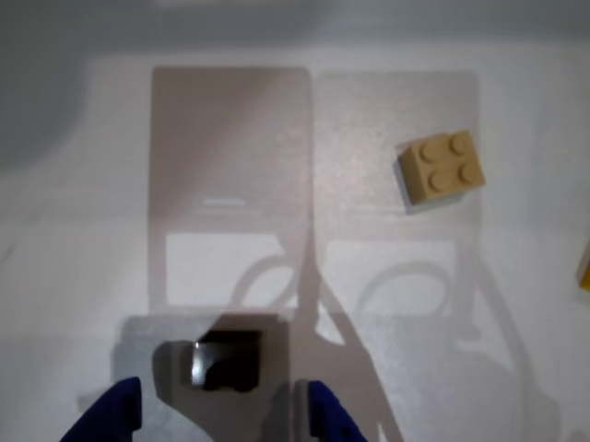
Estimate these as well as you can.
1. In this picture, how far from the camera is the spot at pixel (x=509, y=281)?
The depth is 9.6 cm.
